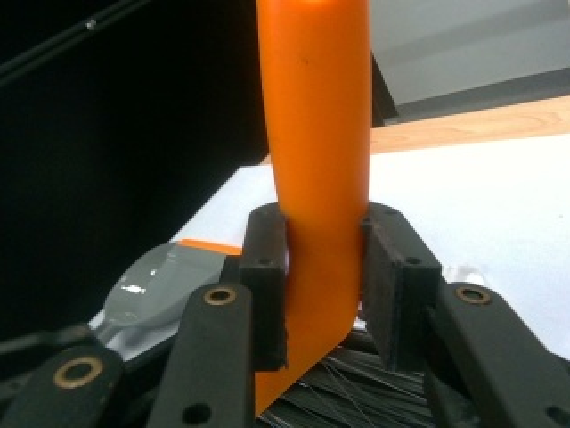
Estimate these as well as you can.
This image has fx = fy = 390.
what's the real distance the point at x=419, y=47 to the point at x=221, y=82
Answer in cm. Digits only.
98.7
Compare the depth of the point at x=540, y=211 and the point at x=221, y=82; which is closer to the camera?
point at x=540, y=211
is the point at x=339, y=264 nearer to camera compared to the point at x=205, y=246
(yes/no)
Yes
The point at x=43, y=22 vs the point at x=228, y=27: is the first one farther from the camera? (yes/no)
No
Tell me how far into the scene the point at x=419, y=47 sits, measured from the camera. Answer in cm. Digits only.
167.6
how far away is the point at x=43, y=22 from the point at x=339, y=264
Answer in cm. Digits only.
104.5
